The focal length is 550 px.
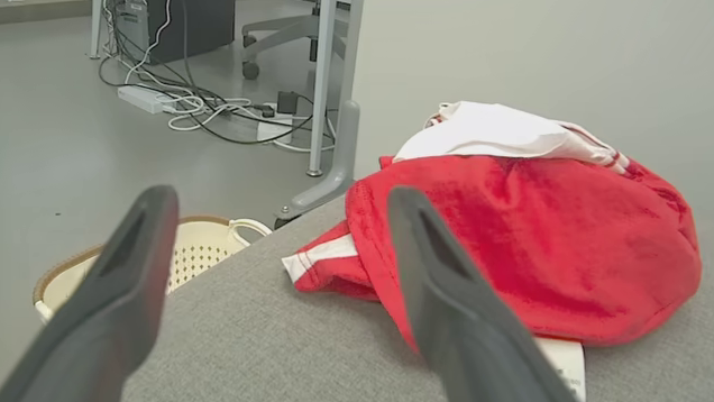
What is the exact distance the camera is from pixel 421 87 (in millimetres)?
1018

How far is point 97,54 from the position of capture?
215.1 centimetres

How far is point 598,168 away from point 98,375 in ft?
1.084

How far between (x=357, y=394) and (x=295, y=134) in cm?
142.2

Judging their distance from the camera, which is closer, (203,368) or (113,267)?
(113,267)

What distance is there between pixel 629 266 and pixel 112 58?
227.9cm

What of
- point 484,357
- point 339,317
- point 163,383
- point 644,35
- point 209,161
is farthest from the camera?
point 209,161

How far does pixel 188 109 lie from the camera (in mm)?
1813

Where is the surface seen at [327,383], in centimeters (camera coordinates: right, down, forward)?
(-1.5, 9.2, 28.4)

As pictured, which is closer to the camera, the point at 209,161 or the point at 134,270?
the point at 134,270

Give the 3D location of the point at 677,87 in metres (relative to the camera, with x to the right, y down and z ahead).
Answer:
(0.430, -0.155, 0.767)

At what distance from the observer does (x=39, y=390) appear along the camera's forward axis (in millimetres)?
64

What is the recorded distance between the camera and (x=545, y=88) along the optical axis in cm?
87.8

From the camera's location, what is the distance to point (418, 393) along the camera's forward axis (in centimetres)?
28.1

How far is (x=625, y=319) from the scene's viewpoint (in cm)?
31.8

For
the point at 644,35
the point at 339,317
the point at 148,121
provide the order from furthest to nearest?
1. the point at 148,121
2. the point at 644,35
3. the point at 339,317

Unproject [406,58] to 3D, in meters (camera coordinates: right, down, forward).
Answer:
(0.093, -0.264, 1.015)

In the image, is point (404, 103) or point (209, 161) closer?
point (404, 103)

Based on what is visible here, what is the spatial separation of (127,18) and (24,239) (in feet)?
4.016

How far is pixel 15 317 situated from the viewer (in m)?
0.900

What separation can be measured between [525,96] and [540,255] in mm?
625

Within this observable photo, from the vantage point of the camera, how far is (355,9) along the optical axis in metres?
1.037

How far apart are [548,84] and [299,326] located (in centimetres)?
69.4
